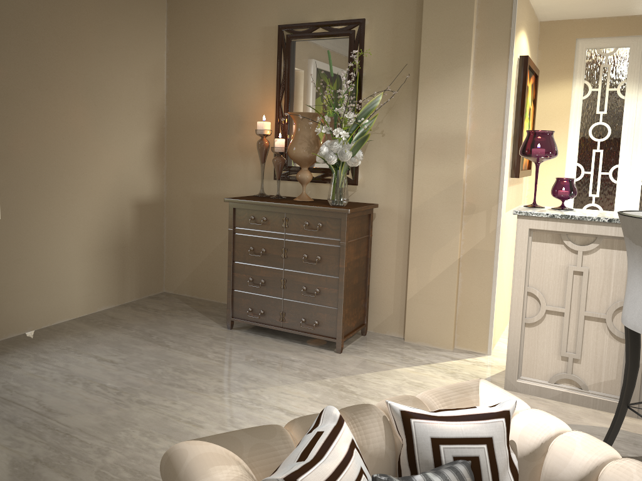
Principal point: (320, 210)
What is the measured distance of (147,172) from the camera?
13.0 ft

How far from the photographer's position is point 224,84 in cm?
382

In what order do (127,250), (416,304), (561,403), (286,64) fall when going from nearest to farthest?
(561,403) < (416,304) < (286,64) < (127,250)

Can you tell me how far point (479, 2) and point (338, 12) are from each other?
84 centimetres

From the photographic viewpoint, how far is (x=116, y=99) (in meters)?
3.66

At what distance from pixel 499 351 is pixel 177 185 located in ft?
8.14

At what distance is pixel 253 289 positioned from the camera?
10.9 feet

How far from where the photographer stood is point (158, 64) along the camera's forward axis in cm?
397

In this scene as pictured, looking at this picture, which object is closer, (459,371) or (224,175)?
(459,371)

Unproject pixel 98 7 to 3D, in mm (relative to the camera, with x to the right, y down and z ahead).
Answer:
(-1393, -1273, 3469)

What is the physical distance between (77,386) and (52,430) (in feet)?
1.31

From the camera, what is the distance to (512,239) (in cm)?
356

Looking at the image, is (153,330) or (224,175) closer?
(153,330)

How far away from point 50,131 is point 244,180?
1225mm

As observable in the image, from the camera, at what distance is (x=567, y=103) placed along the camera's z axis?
3835mm

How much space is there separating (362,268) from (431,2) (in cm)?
155

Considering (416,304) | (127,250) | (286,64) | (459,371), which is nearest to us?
(459,371)

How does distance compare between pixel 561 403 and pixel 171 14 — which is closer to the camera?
pixel 561 403

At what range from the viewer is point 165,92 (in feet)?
13.3

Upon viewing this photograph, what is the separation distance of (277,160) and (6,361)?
70.8 inches

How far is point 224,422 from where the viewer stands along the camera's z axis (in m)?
2.26

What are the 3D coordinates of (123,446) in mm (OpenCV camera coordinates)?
(-730, 872, 2049)

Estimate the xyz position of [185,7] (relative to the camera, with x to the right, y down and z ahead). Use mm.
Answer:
(-958, -1434, 3918)
